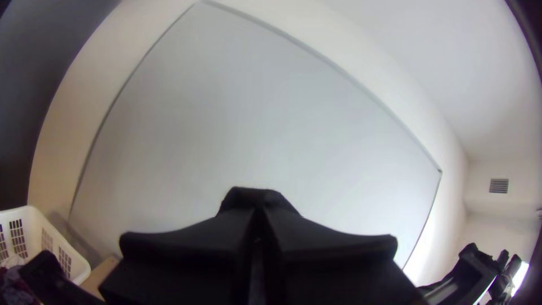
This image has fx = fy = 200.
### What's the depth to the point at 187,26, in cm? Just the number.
75.0

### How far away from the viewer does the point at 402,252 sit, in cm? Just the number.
83.0

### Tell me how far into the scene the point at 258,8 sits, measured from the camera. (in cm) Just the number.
79.1

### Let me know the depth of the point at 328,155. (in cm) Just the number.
79.1

